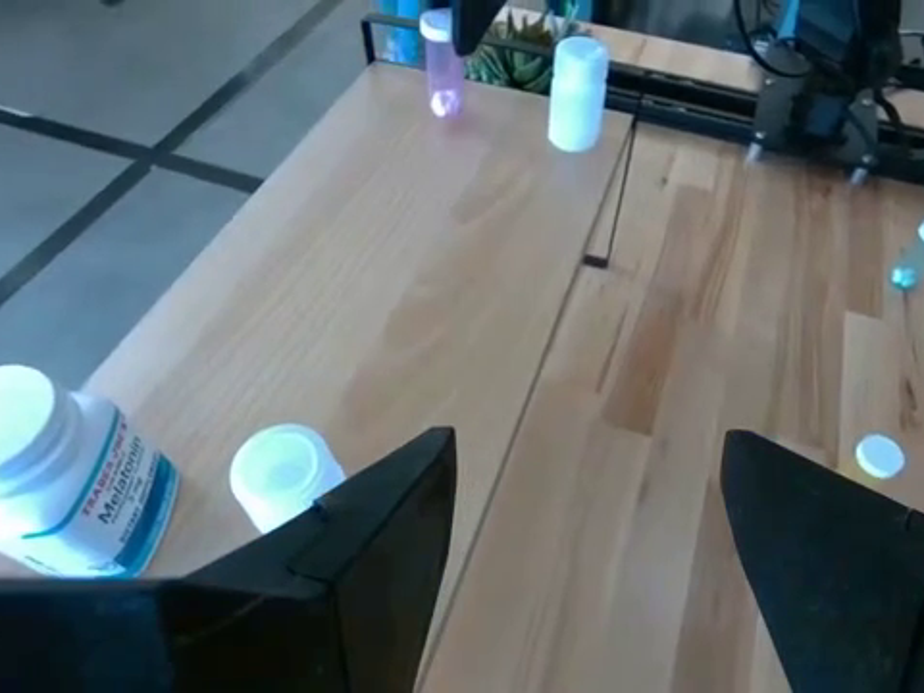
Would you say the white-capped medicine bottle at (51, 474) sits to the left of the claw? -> Yes
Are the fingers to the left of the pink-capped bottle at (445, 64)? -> No
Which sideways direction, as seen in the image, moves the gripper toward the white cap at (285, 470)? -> Left
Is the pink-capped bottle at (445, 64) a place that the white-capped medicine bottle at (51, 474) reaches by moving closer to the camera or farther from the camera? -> Farther
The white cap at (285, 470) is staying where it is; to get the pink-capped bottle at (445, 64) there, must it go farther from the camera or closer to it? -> Closer
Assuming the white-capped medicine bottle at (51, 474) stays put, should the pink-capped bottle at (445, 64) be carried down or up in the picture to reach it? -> Down
